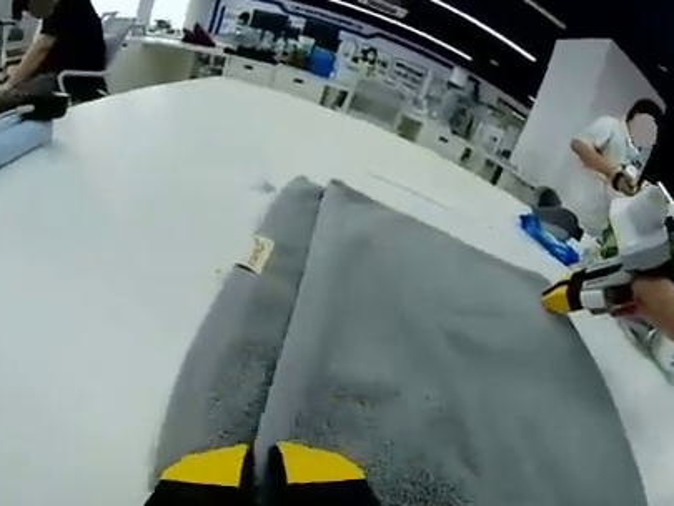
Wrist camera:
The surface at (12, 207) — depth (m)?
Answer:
Roughly 0.175 m
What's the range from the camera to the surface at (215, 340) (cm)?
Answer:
Roughly 15.9 cm
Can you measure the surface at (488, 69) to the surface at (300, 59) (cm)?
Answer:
Roughly 377.3 cm
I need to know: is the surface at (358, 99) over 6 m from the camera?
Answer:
No
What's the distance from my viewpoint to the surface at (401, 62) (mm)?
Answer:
Roughly 5547 mm
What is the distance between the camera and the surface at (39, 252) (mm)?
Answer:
Roughly 156 mm
